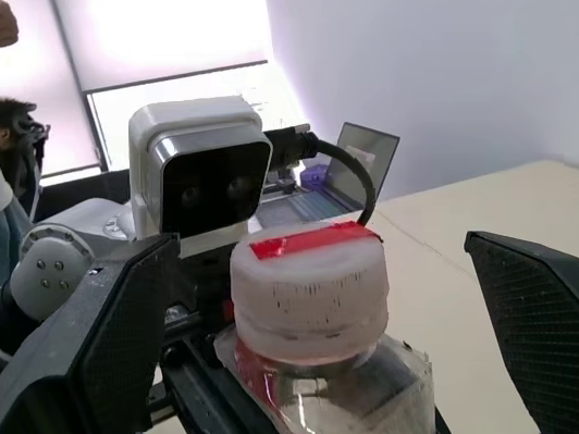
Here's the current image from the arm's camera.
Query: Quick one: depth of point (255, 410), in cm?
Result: It's 11.0cm away.
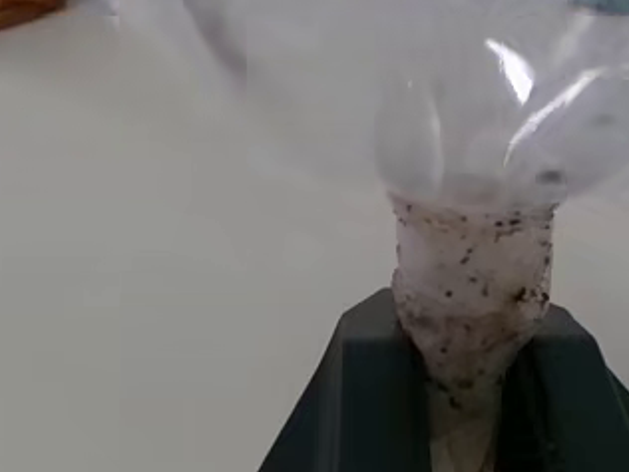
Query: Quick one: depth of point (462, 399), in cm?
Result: It's 7.8cm away.
